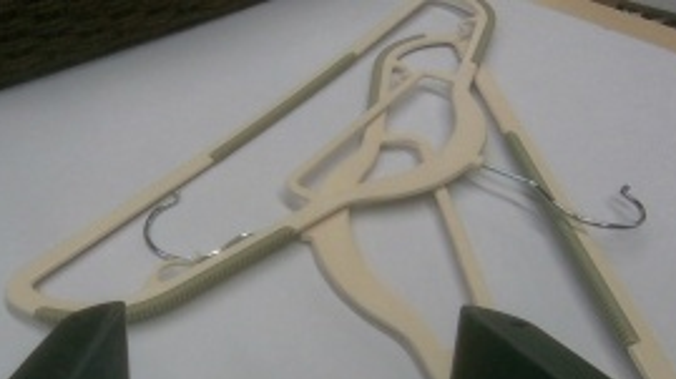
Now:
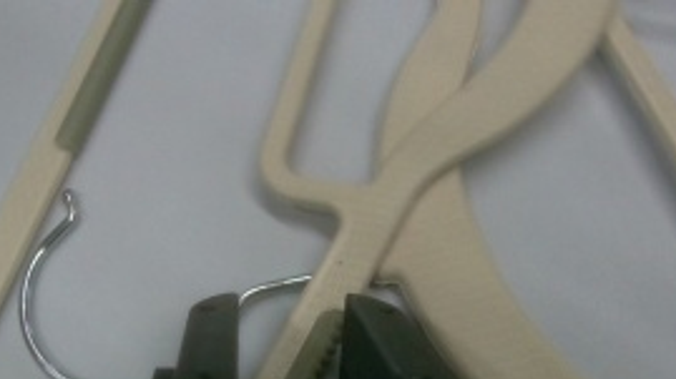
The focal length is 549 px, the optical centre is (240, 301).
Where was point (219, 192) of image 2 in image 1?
[242, 200]
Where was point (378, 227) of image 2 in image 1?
[306, 217]
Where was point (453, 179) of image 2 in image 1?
[344, 209]
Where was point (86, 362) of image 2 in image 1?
[166, 245]
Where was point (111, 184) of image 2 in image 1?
[195, 189]
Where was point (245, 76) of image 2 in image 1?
[267, 163]
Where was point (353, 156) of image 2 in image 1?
[305, 198]
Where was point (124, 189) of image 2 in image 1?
[200, 191]
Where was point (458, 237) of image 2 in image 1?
[340, 228]
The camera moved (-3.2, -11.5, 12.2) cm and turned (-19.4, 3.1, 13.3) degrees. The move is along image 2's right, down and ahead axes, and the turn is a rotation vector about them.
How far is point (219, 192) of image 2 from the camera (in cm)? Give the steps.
In image 1: (242, 200)
Lens distortion: small
Without the rotation = (242, 200) rotated by (19.4, -3.1, -13.3) degrees = (160, -6)
Shift in y = -6 - 192 = -198 px
Pixels from centre = -6 - 301 = -307 px
Depth = (focal length * move down - pixels from centre * move ahead) / shift = (549 * (-11.5) - (-307) * 12.2) / (-198) = (-6313.5 - (-3745.4)) / (-198) = -2568.1 / (-198) = 13.0 cm
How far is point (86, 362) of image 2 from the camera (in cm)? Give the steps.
In image 1: (166, 245)
Lens distortion: small
Without the rotation = (166, 245) rotated by (19.4, -3.1, -13.3) degrees = (92, 68)
Shift in y = 68 - 362 = -294 px
Pixels from centre = 68 - 301 = -233 px
Depth = (focal length * move down - pixels from centre * move ahead) / shift = (549 * (-11.5) - (-233) * 12.2) / (-294) = (-6313.5 - (-2842.6)) / (-294) = -3470.9 / (-294) = 11.8 cm
